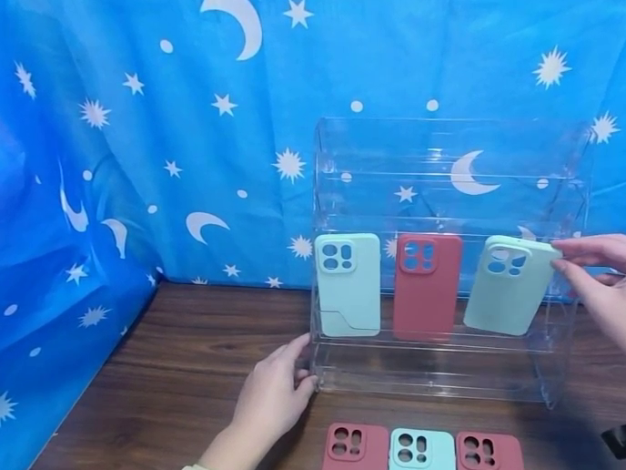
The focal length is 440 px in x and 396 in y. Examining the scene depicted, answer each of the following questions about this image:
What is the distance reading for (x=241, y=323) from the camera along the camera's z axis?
71.6cm

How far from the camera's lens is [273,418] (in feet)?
1.473

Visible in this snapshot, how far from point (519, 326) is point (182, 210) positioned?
20.18 inches

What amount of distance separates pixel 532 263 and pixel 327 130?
30.0cm

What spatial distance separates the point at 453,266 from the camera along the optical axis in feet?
1.626

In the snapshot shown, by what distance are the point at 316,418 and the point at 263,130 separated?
41.5cm

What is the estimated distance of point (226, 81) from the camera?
1.808 ft

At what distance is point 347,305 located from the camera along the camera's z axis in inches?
21.14

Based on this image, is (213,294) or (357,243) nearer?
(357,243)

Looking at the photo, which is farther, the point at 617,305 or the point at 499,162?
the point at 499,162

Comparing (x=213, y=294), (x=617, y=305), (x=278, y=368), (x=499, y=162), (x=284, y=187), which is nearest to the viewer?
(x=617, y=305)

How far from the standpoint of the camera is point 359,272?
0.519 meters

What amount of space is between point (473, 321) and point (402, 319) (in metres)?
0.087

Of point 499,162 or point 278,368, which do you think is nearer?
point 278,368

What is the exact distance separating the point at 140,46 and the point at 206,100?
94mm

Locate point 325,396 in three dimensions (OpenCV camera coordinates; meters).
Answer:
(0.017, 0.240, 0.570)

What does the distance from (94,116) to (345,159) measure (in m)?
0.323

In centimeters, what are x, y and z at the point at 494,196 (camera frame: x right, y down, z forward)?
(24.5, -5.9, 57.4)

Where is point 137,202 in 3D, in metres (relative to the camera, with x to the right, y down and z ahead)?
(-0.265, -0.053, 0.703)

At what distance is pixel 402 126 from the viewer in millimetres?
536

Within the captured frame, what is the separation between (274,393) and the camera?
46.7cm

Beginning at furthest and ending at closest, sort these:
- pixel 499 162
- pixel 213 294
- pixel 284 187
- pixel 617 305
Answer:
pixel 213 294 > pixel 284 187 > pixel 499 162 > pixel 617 305

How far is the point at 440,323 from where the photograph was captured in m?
0.524
